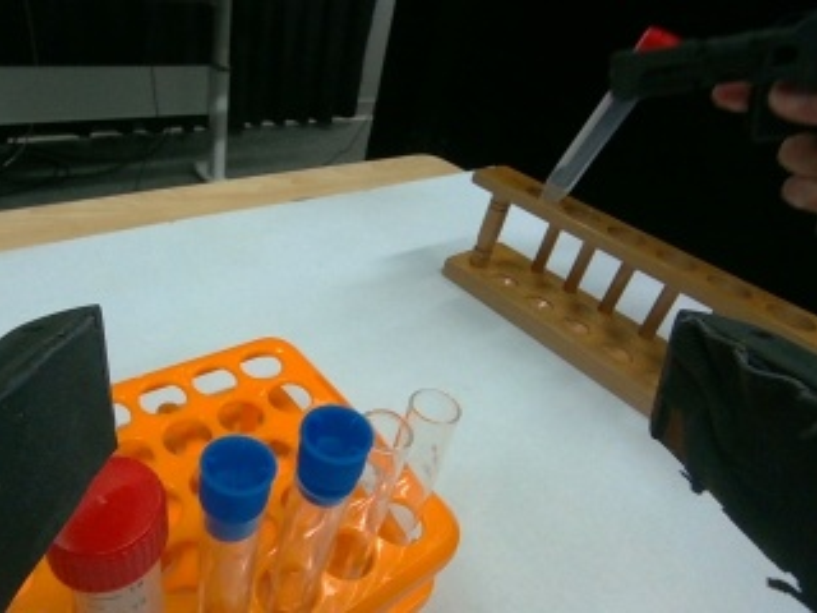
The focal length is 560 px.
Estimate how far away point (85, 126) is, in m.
2.023
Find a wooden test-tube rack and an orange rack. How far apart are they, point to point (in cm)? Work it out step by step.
Wooden test-tube rack: pixel (614, 346), depth ≈ 35.9 cm
Orange rack: pixel (243, 389), depth ≈ 22.9 cm
Offset across the image ≈ 22.0 cm
Depth offset = 35.9 - 22.9 = 13.0 cm
Distance = sqrt(offset across the image^2 + depth offset^2) = sqrt(22.0^2 + 13.0^2) = 25.6 cm
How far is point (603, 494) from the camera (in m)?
0.275
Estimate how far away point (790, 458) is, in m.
0.063
